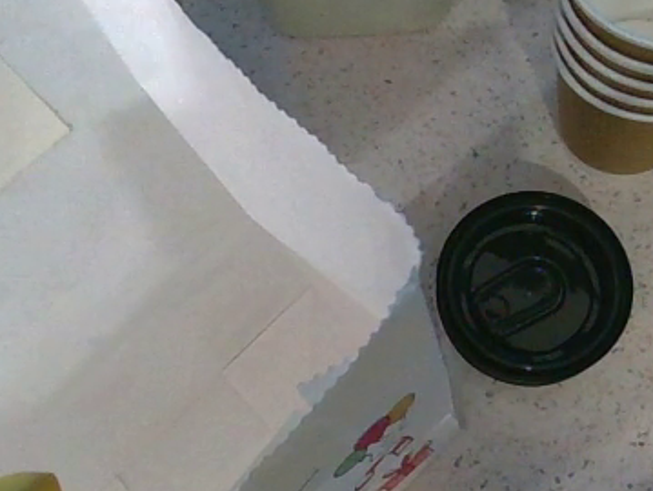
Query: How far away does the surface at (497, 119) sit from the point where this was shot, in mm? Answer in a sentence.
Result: It's 401 millimetres away.
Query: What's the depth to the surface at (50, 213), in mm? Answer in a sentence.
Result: The depth is 205 millimetres.
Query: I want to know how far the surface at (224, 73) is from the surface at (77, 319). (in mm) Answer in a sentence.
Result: I get 144 millimetres.
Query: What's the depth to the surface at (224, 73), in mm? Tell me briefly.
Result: Somewhere near 129 millimetres.
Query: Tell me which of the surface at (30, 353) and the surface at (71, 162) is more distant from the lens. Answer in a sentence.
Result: The more distant is the surface at (30, 353).
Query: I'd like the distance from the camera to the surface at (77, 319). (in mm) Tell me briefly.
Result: About 245 millimetres.
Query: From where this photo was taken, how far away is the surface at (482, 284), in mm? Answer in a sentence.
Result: The surface at (482, 284) sits about 343 millimetres away.
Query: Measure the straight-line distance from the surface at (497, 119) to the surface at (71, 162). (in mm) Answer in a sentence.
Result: It comes to 267 millimetres.
